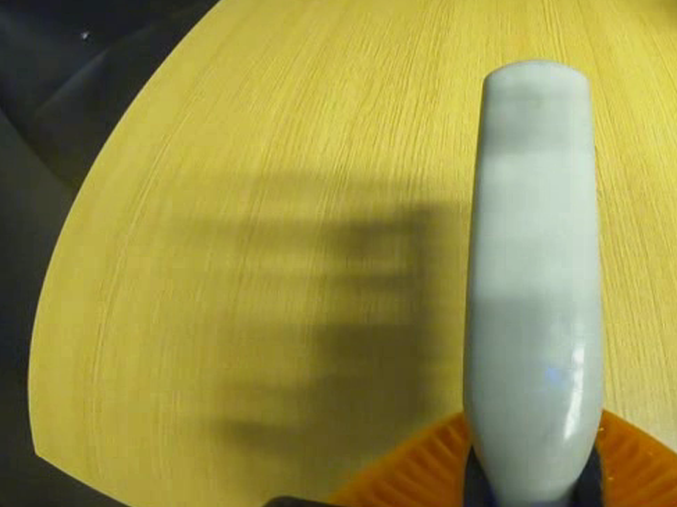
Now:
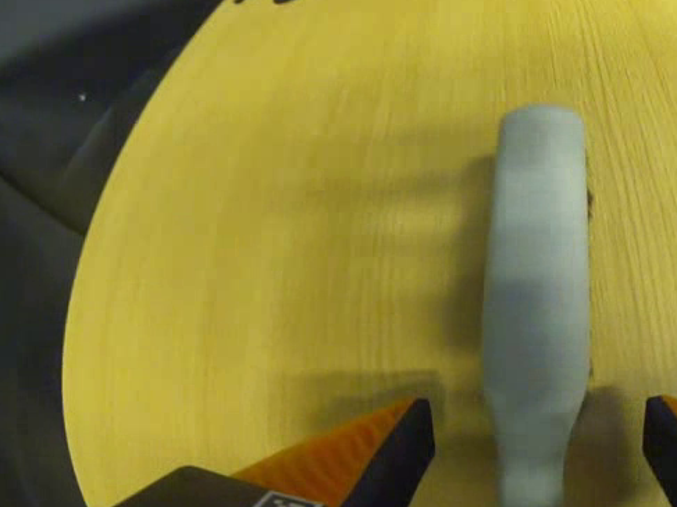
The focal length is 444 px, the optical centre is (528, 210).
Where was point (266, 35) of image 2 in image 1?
[291, 19]
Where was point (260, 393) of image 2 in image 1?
[293, 300]
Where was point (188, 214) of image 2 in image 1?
[219, 154]
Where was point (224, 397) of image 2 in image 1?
[252, 306]
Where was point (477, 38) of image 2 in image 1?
[481, 59]
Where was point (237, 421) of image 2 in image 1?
[264, 326]
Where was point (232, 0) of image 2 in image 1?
out of view
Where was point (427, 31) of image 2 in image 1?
[441, 46]
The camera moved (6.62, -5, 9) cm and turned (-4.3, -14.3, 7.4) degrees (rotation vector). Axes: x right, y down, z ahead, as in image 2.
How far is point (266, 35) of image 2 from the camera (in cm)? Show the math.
Match in image 1: (291, 19)
Lens distortion: too large to triangulate
Depth ≈ 34.6 cm
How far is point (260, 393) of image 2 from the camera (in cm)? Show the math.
Match in image 1: (293, 300)
Lens distortion: too large to triangulate
Depth ≈ 18.0 cm
